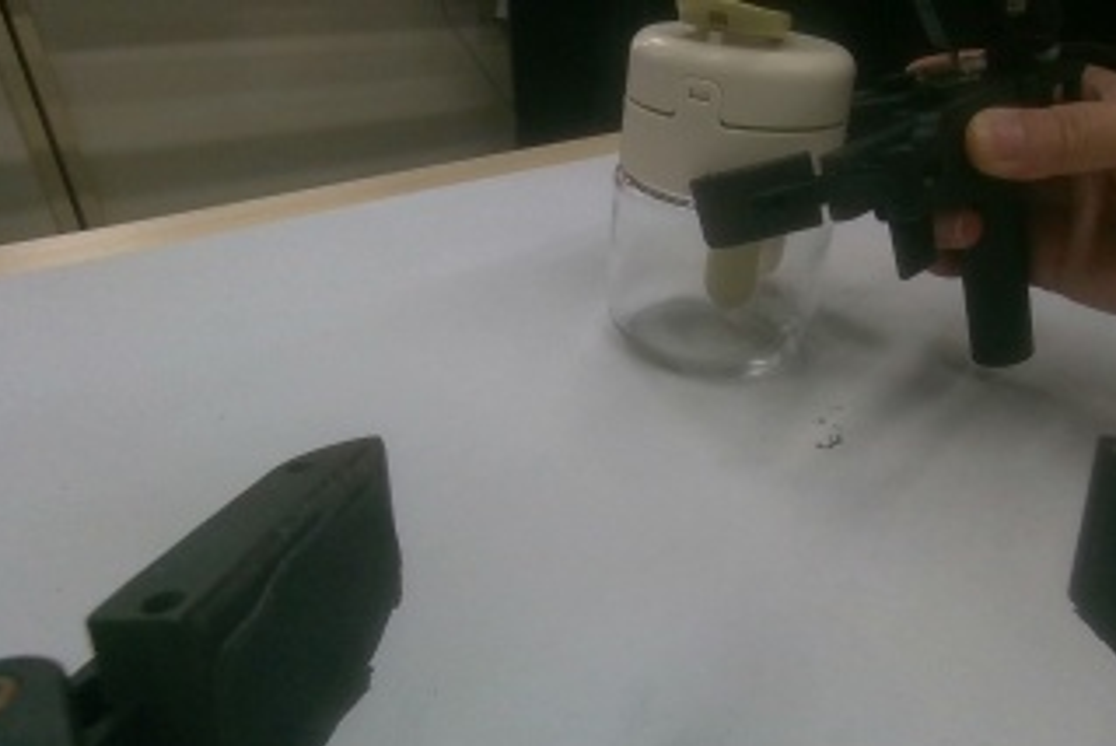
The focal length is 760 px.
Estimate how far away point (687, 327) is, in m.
0.285
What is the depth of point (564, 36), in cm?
139.6
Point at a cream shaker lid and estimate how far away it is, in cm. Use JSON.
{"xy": [736, 82], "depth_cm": 23.5}
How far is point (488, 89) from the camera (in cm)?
172.0
